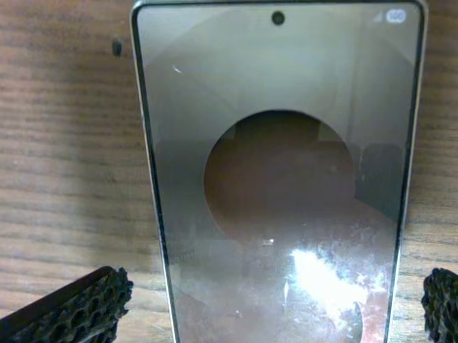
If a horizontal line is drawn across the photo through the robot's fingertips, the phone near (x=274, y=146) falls above it.
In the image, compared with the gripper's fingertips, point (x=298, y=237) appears higher.
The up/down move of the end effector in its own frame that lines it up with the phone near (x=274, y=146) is 0.040 meters up.
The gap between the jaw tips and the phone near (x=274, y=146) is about 0.042 meters.
